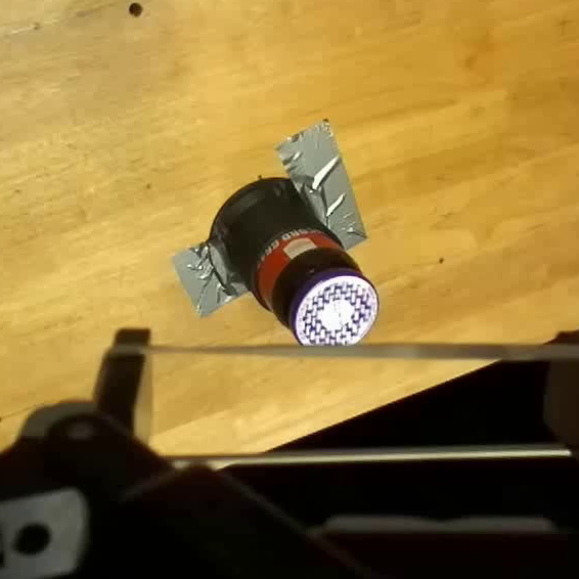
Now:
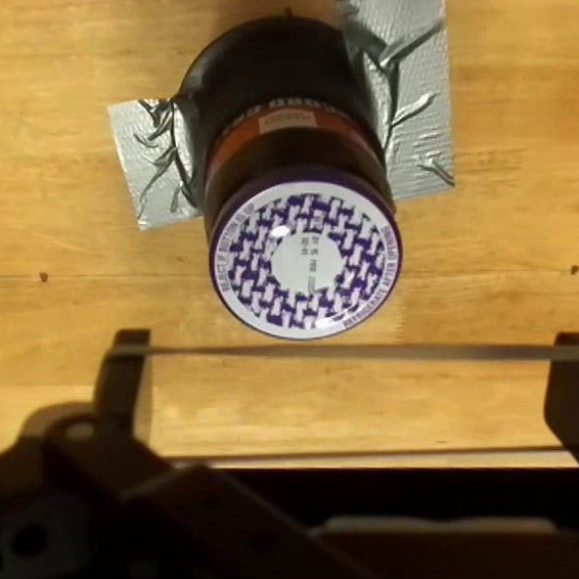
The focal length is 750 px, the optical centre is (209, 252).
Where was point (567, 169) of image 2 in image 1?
[422, 210]
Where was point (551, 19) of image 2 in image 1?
[393, 141]
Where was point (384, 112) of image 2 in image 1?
[322, 212]
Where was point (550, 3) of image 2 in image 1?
[390, 133]
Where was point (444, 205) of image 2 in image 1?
[364, 248]
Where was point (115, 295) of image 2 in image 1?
[193, 361]
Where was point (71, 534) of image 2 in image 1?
on the gripper
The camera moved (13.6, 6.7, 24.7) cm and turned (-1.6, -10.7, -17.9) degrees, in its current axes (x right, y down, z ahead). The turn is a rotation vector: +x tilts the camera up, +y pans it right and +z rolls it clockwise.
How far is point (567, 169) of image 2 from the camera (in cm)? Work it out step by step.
Same point in image 1: (422, 210)
Lens distortion: small
With the camera's turn undone = (422, 210) rotated by (1.6, 10.7, 17.9) degrees = (588, 281)
Disparity in y = 281 − 169 = 112 px
Pixels from centre = 281 − 252 = 29 px
Depth = (focal length × move down − pixels from centre × move ahead) / disparity = (750 × 6.7 − 29 × 24.7) / 112 = (5025 − 716.3) / 112 = 4308.7 / 112 = 38.5 cm
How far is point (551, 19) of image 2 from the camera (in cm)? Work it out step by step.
Same point in image 1: (393, 141)
Lens distortion: small
With the camera's turn undone = (393, 141) rotated by (1.6, 10.7, 17.9) degrees = (581, 201)
Disparity in y = 201 − 19 = 182 px
Pixels from centre = 201 − 252 = -51 px
Depth = (focal length × move down − pixels from centre × move ahead) / disparity = (750 × 6.7 − (-51) × 24.7) / 182 = (5025 − (-1259.7)) / 182 = 6284.7 / 182 = 34.5 cm
